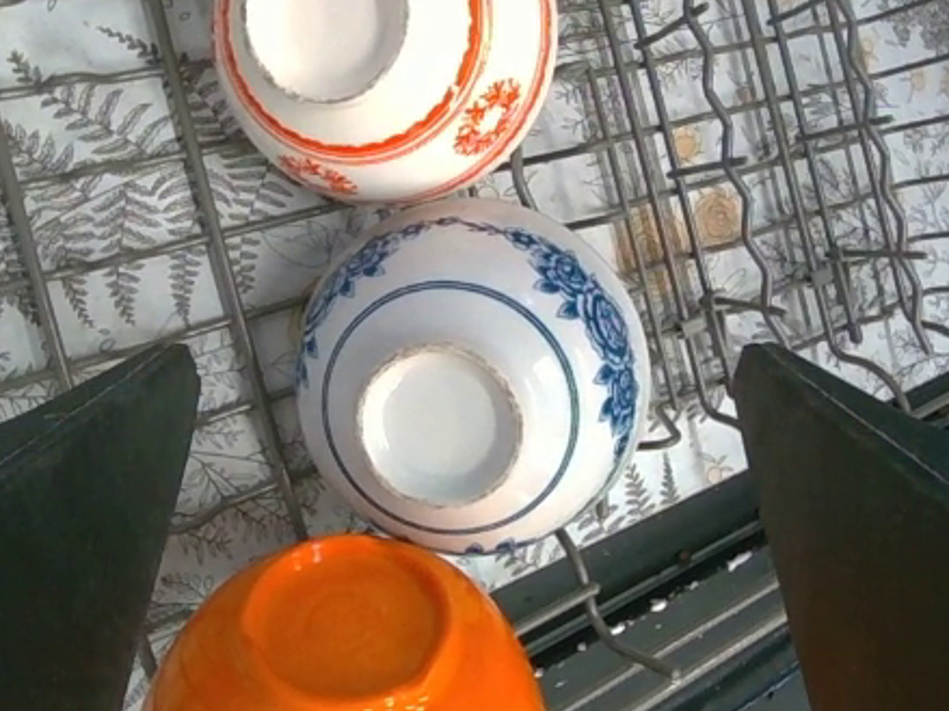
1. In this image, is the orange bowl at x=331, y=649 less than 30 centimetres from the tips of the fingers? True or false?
True.
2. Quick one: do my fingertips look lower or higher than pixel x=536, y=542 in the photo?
Higher.
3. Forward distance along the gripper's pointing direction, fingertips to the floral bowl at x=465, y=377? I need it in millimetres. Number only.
53
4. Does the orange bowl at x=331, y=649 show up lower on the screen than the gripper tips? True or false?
True.
